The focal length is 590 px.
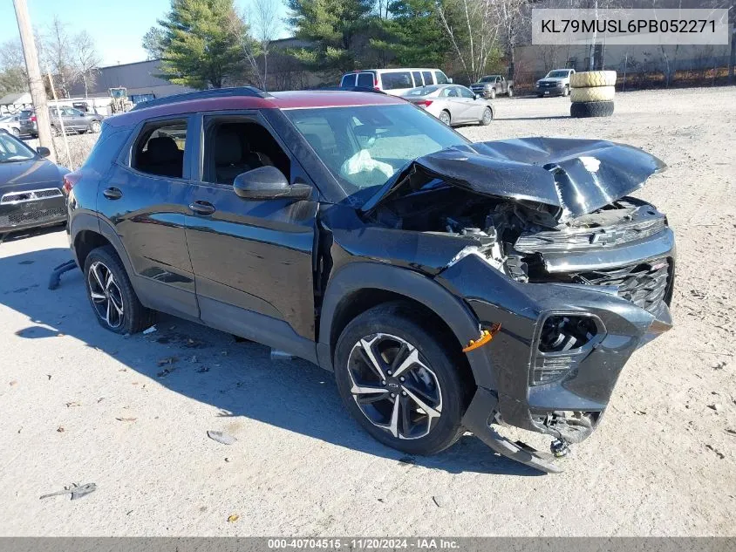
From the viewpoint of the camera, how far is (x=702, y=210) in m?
7.40

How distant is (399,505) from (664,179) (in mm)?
8525

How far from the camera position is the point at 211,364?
14.7 feet

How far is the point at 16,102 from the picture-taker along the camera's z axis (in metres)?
52.9

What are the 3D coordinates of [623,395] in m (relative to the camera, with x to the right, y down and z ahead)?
(1.57, 0.73, 3.59)

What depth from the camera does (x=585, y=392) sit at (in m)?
2.70

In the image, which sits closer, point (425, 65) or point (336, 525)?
point (336, 525)

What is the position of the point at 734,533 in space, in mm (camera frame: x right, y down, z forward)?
(1579, 1108, 2523)

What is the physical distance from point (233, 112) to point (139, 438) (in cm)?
217

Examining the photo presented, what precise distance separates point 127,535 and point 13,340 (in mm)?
3281

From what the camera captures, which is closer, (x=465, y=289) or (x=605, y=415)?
(x=465, y=289)

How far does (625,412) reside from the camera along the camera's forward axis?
3427mm

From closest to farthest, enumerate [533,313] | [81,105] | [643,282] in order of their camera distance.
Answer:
[533,313] → [643,282] → [81,105]

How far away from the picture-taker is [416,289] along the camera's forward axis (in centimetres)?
289

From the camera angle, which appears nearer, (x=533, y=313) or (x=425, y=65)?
(x=533, y=313)

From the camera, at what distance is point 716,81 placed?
123ft

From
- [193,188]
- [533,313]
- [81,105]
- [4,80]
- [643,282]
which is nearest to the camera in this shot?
[533,313]

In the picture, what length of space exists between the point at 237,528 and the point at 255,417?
0.99 m

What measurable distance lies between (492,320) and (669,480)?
4.04 ft

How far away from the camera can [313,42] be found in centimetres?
4918

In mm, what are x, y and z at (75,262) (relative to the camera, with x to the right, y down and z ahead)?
(-3026, -144, 6053)

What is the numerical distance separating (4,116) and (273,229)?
4199cm

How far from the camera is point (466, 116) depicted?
20.8 meters
